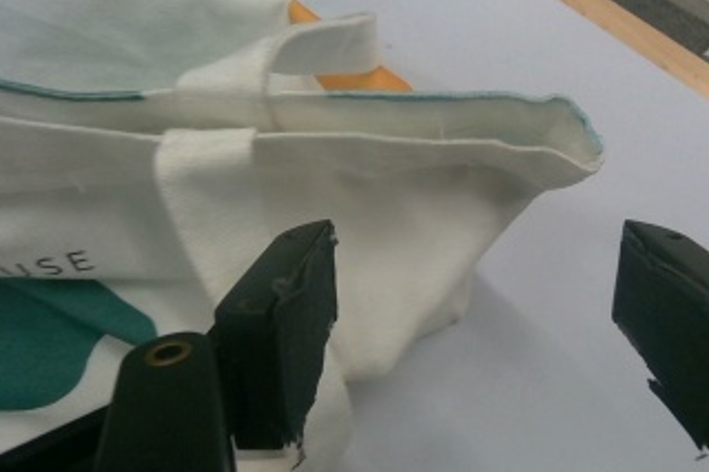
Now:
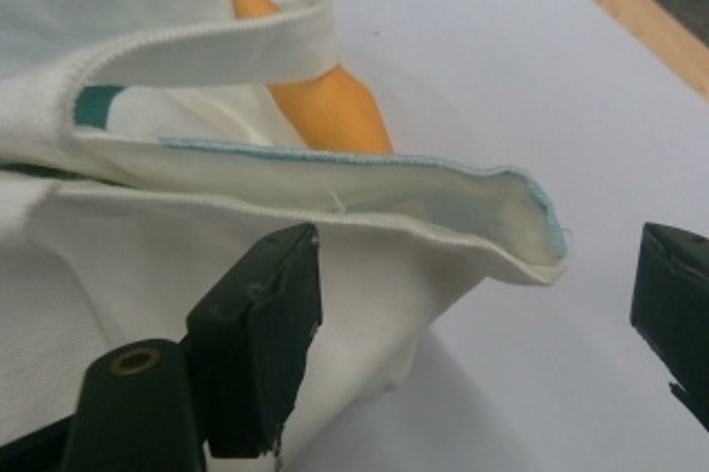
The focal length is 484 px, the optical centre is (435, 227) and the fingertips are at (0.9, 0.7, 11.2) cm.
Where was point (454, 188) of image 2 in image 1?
[514, 119]
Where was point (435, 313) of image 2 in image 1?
[497, 232]
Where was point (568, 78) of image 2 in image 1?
[556, 66]
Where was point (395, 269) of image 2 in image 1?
[468, 191]
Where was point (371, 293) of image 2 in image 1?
[451, 214]
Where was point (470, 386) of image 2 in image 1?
[519, 313]
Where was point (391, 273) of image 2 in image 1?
[465, 196]
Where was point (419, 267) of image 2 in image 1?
[487, 189]
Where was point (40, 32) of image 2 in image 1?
[129, 62]
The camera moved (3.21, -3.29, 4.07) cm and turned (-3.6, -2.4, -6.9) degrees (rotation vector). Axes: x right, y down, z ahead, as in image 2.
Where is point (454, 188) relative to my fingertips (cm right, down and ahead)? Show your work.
Same point in image 1: (514, 119)
Lens distortion: small
With the camera's turn undone = (514, 119) rotated by (3.6, 2.4, 6.9) degrees = (551, 97)
Disparity in x = 551 - 454 = 97 px
Pixels from centre = 551 - 435 = 116 px
Depth = (focal length * move right - pixels from centre * move ahead) / disparity = (484 * 3.21 - 116 * 4.07) / 97 = (1553.64 - 472.12) / 97 = 1081.52 / 97 = 11.1 cm
Right of the camera = (x - centre x) * depth / focal length = (454 - 435) * 11.1 / 484 = 0.4 cm
Down from the camera = (y - centre y) * depth / focal length = (188 - 227) * 11.1 / 484 = -0.9 cm
From the fingertips = (right, down, depth) - fingertips = (0.4, -0.9, 11.1) - (0.9, 0.7, 11.2) = (-0.5, -1.6, -0.1) cm
Between the fingers? maybe
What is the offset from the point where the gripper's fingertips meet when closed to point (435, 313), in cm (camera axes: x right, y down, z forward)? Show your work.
Same point in image 1: (497, 232)
Lens distortion: small
With the camera's turn undone = (497, 232) rotated by (3.6, 2.4, 6.9) degrees = (519, 210)
Disparity in y = 210 - 313 = -103 px
Pixels from centre = 210 - 227 = -17 px
Depth = (focal length * move down - pixels from centre * move ahead) / disparity = (484 * (-3.29) - (-17) * 4.07) / (-103) = (-1592.36 - (-69.19)) / (-103) = -1523.17 / (-103) = 14.8 cm
Right of the camera = (x - centre x) * depth / focal length = (435 - 435) * 14.8 / 484 = 0.0 cm
Down from the camera = (y - centre y) * depth / focal length = (313 - 227) * 14.8 / 484 = 2.6 cm
From the fingertips = (right, down, depth) - fingertips = (0.0, 2.6, 14.8) - (0.9, 0.7, 11.2) = (-0.9, 1.9, 3.6) cm
Between the fingers? no
